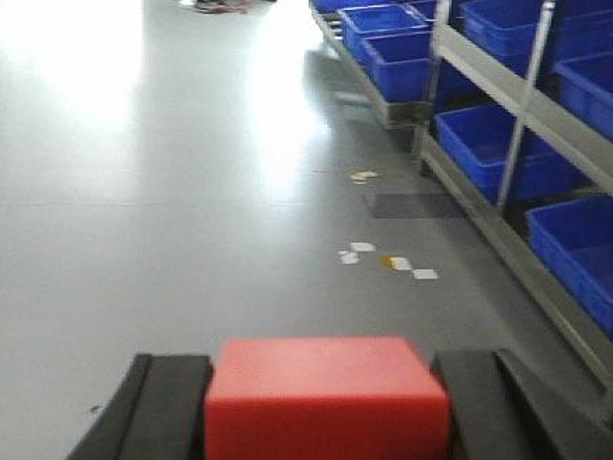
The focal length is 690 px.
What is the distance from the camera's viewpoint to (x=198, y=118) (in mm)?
2898

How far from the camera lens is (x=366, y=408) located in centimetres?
9.3

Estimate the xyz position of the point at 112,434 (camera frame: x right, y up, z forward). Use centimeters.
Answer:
(-2.5, -2.6, 9.1)

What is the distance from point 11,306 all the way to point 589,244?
151.9 cm

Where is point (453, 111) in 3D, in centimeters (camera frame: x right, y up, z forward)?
(50.4, 40.7, 235.1)

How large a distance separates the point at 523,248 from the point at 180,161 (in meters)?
1.268

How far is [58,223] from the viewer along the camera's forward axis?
2083 mm

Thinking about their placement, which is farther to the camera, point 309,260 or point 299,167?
point 299,167

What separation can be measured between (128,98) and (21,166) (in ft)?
2.456

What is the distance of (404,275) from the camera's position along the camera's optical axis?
2.019m

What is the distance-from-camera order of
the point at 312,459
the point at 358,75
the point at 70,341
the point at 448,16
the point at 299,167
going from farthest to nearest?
the point at 358,75
the point at 299,167
the point at 448,16
the point at 70,341
the point at 312,459

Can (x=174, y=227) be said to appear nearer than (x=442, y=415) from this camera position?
No

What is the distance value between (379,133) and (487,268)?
3.345 feet

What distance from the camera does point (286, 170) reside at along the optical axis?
254.8cm

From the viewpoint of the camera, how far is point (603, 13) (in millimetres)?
1950

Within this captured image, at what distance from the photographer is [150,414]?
9.5 centimetres

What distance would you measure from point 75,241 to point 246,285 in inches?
20.62

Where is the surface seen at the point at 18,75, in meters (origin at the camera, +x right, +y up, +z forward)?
(-1.278, 0.692, 3.106)

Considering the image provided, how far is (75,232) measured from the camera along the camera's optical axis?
2.054 meters

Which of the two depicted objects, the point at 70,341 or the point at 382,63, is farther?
the point at 382,63

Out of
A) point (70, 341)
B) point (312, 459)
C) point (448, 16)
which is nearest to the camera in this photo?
point (312, 459)

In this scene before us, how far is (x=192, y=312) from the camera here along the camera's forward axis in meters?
1.782

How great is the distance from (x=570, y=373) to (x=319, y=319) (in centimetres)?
63.5
